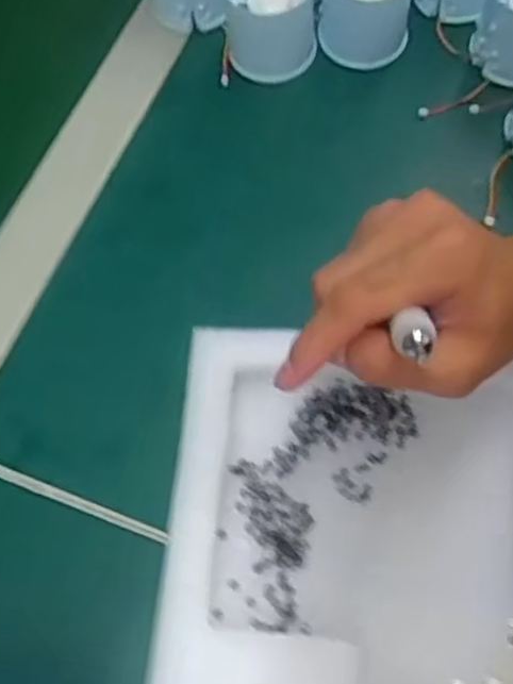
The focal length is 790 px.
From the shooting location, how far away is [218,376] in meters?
0.39

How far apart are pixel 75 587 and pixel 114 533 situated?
0.103ft

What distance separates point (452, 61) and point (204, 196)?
173 mm

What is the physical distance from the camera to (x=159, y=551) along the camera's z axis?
385 millimetres

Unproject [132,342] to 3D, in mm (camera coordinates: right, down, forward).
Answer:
(-67, 0, 434)

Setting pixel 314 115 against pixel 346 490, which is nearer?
pixel 346 490

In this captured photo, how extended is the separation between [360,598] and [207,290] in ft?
0.62

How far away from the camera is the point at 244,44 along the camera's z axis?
47.6cm

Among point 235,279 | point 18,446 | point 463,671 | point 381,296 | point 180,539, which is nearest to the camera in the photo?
point 381,296

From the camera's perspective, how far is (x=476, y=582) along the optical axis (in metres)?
0.35

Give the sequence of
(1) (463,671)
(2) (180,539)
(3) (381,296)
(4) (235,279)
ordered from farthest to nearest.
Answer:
(4) (235,279)
(2) (180,539)
(1) (463,671)
(3) (381,296)

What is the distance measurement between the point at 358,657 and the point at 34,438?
0.20 m

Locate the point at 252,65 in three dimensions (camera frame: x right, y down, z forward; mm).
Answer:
(-2, -166, 484)

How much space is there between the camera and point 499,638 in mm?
338

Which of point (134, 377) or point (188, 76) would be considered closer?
point (134, 377)

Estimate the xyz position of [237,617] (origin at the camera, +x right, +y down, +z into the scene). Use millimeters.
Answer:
(-8, 124, 352)

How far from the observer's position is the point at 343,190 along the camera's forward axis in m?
0.47

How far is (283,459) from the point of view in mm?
379

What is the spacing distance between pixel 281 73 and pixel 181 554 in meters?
0.29

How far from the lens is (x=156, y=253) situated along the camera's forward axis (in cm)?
45.3

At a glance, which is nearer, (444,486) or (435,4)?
(444,486)

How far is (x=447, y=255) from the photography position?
11.29 inches

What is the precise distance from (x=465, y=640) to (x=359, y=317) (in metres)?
0.16
